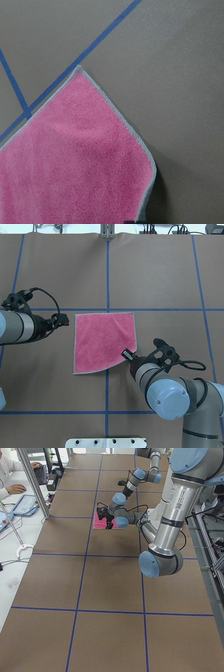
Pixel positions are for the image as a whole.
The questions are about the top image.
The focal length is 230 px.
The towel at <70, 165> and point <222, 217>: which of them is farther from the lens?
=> towel at <70, 165>
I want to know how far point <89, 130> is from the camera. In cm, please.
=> 26.9
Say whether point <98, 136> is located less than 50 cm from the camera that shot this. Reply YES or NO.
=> YES
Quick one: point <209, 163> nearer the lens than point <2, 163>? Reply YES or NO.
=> YES
